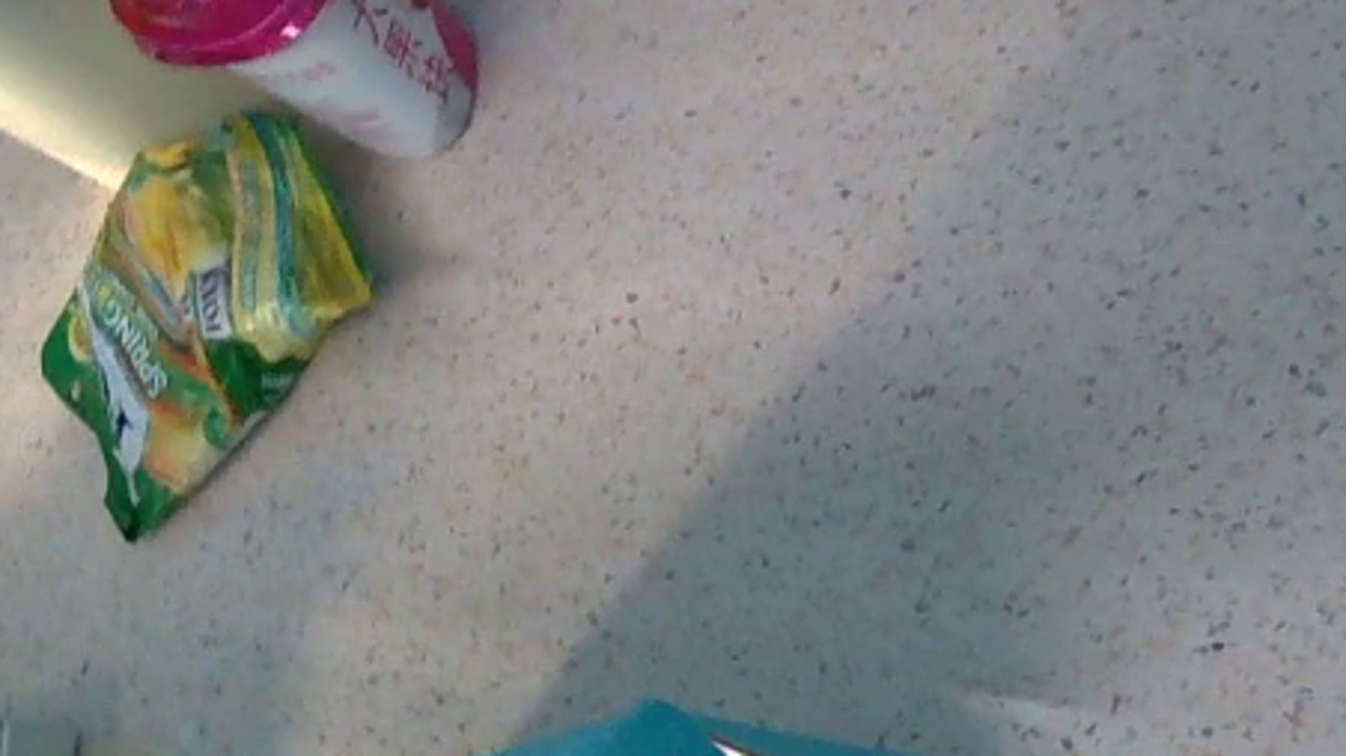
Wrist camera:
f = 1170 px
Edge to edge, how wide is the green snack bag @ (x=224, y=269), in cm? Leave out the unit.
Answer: 9.6
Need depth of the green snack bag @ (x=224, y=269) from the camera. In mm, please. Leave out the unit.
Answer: 400
